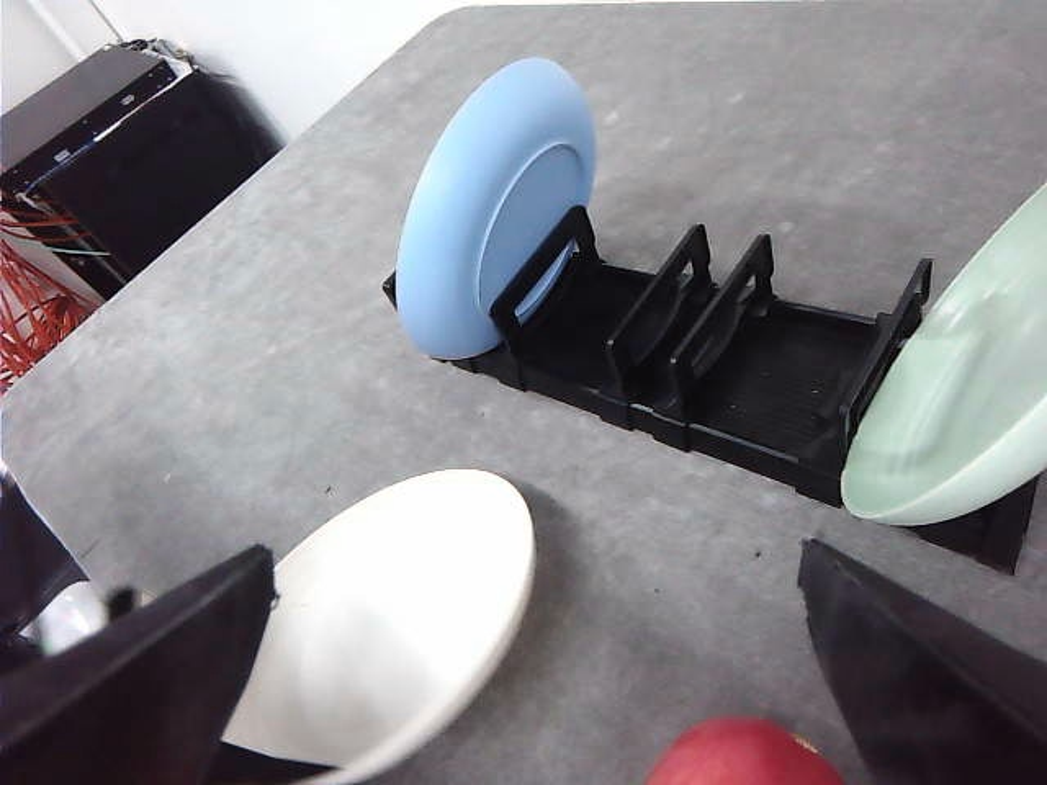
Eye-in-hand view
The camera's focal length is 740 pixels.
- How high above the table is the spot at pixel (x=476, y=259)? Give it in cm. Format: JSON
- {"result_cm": 12.4}
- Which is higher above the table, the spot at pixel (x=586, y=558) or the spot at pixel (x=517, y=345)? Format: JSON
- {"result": "spot at pixel (x=517, y=345)"}
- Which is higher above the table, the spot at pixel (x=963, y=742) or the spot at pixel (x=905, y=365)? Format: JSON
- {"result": "spot at pixel (x=963, y=742)"}
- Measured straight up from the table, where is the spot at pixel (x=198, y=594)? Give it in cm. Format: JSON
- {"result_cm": 30.1}
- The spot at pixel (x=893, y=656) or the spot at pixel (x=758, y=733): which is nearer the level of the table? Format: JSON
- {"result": "spot at pixel (x=758, y=733)"}
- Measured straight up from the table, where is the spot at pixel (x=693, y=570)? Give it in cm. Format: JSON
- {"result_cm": 0.0}
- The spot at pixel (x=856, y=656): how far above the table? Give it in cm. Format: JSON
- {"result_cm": 26.2}
